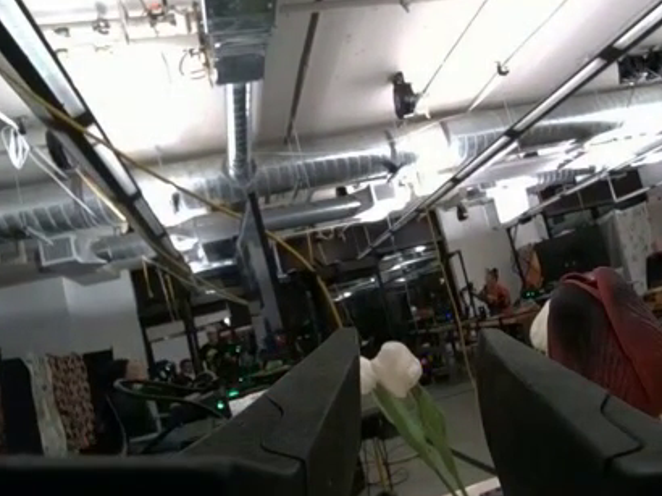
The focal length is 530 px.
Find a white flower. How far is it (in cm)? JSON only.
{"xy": [398, 365], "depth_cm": 41.5}
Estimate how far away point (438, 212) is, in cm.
571.5
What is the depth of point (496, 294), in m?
5.473
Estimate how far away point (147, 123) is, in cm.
373.9
